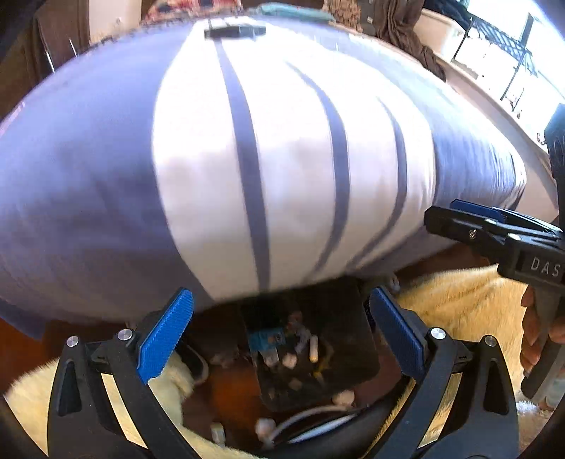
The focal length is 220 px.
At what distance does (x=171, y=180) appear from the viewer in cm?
9.5

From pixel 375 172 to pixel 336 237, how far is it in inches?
2.09

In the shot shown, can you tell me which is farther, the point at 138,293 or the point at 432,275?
the point at 432,275

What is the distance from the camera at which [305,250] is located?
155 millimetres

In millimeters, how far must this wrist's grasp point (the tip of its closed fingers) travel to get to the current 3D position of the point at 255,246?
29

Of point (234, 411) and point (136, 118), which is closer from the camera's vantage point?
point (136, 118)

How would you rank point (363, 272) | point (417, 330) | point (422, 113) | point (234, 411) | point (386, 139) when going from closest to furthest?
1. point (417, 330)
2. point (386, 139)
3. point (422, 113)
4. point (363, 272)
5. point (234, 411)

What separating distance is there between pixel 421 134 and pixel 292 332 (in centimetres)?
48.2

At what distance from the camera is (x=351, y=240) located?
16.7 centimetres

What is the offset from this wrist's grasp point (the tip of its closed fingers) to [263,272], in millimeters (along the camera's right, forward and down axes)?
(-15, 33, -1)

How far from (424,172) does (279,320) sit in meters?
0.454

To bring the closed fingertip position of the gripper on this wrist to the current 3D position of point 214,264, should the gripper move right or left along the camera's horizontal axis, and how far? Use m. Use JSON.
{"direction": "left", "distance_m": 0.044}

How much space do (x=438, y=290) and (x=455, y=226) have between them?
33.1cm

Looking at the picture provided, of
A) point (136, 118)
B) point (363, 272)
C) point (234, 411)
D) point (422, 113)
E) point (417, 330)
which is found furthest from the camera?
point (234, 411)

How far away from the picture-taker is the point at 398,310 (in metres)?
0.082

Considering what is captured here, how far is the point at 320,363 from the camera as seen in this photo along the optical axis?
17.55 inches

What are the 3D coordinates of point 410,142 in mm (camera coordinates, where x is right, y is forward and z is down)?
(93, 132, -63)

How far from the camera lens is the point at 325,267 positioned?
8.16 inches

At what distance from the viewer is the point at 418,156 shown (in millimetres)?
137

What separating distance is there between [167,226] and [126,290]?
71mm

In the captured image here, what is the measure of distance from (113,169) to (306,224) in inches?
4.53

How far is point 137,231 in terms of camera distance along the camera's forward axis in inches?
3.84

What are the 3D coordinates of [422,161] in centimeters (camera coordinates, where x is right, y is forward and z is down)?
(10.9, 13.9, -5.1)

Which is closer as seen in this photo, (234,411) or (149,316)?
(149,316)

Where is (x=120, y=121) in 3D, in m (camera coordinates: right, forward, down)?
(-0.095, 0.089, -0.062)

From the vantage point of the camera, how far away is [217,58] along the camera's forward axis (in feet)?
0.482

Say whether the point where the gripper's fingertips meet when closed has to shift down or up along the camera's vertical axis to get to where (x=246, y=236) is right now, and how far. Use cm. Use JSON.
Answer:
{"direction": "up", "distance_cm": 3.0}
